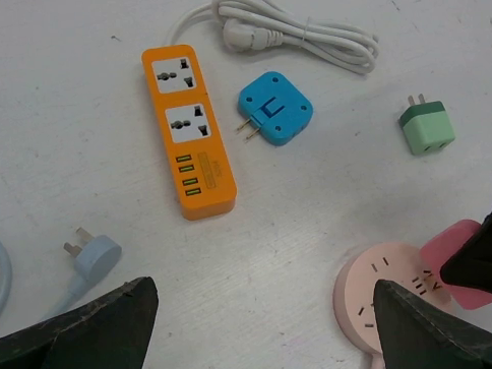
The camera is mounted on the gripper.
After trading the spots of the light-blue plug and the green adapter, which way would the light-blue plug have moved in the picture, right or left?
Right.
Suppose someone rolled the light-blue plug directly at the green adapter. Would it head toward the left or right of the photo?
Right.
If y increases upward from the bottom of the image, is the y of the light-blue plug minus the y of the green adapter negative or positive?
Negative.
